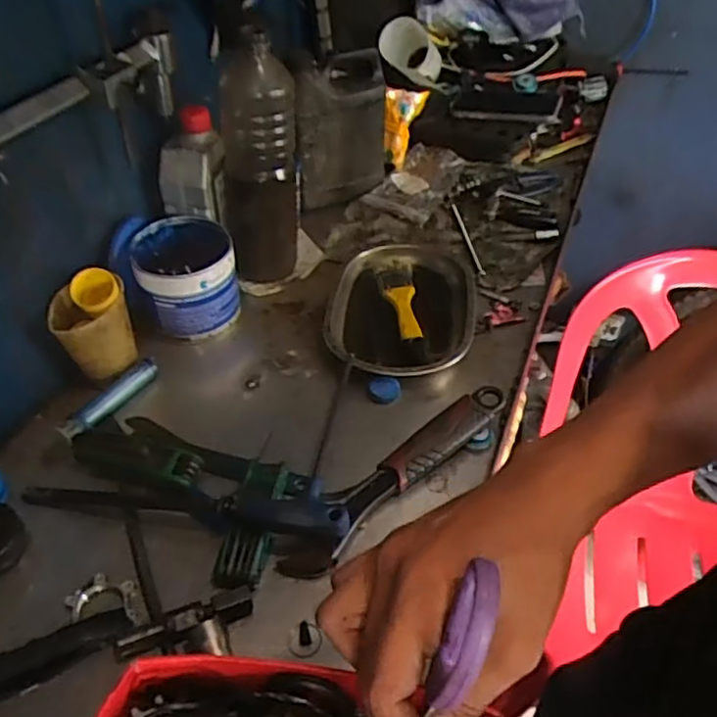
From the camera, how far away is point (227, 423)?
1.985 ft

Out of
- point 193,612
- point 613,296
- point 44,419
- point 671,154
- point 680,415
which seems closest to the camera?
point 680,415

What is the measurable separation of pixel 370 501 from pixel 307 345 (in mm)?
208

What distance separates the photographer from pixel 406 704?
26.5 cm

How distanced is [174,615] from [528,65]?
3.168 feet

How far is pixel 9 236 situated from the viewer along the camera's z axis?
0.532m

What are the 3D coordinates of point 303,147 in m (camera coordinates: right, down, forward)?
(-0.069, -0.263, 0.798)

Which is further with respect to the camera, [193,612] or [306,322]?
[306,322]

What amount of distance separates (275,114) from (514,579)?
501 mm

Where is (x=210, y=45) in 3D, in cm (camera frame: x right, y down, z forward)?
(-16.6, -35.0, 71.7)

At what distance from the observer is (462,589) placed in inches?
10.34

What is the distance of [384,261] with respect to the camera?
765 millimetres

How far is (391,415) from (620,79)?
2.759ft

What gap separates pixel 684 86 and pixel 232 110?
2.769ft

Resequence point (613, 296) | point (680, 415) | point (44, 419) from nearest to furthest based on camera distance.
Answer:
point (680, 415) → point (44, 419) → point (613, 296)

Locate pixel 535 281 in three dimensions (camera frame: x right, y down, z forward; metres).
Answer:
(0.207, -0.090, 0.752)

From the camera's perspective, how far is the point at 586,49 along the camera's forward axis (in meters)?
1.084

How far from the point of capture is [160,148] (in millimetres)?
665

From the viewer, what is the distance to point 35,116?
496 millimetres

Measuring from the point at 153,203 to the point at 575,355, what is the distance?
646 millimetres

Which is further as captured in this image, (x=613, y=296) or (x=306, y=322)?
(x=613, y=296)

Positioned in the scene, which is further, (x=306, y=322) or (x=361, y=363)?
(x=306, y=322)

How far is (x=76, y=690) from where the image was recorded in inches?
17.63
